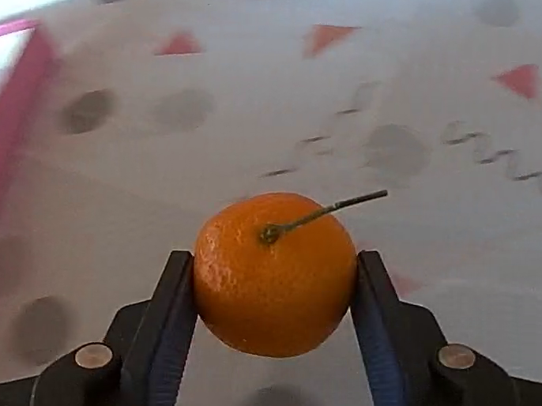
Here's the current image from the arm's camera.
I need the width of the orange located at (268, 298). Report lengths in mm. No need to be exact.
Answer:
36 mm
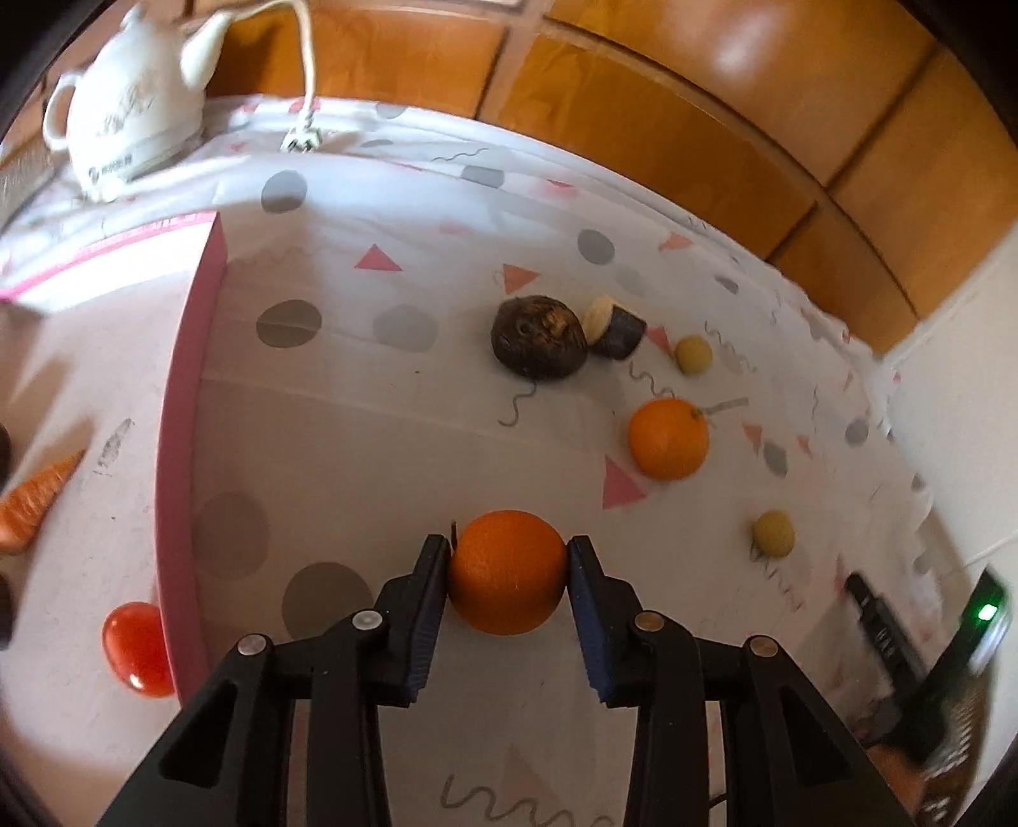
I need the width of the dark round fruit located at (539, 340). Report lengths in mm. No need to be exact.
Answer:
43 mm
